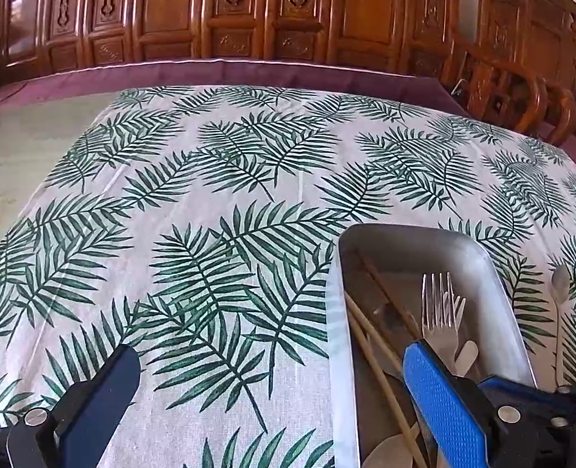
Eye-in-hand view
> i need the depth for the point at (400, 178)
The distance from the camera to the point at (400, 178) comes out to 374 millimetres.
> Say how much deeper the point at (104, 346) sits than the point at (103, 384).
Behind the point at (103, 384), at a greater camera distance, sits the point at (104, 346), by 117 millimetres.
> Give the depth of the point at (485, 39) relative to the camera.
From where the picture was taken, the point at (485, 39) is about 980 millimetres away.
> Give me the direct distance from the point at (104, 346) to the point at (400, 178).
The point at (104, 346) and the point at (400, 178) are 343 millimetres apart.
> The point at (2, 358) is how far from the point at (90, 26)?
As the crow flies, the point at (90, 26) to the point at (2, 358) is 1303 millimetres.
> the point at (2, 358) further from lens than the point at (90, 26)
Reply YES or NO.
NO
> From this vantage point, how far off is the point at (500, 395)?
The point at (500, 395) is at a depth of 123 millimetres.
